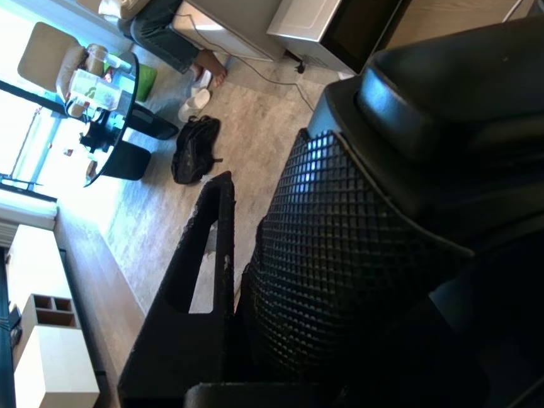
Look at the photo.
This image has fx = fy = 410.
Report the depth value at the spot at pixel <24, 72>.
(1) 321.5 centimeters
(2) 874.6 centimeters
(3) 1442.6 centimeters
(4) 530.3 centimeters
1
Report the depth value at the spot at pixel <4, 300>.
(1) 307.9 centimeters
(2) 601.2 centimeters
1
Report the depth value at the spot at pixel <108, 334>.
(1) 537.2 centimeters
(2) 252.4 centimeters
2
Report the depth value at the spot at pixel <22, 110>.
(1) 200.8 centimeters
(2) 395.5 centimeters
2
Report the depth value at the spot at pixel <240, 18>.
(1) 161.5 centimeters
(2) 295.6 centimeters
1
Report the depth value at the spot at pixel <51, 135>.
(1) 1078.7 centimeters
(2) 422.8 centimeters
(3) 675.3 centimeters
2
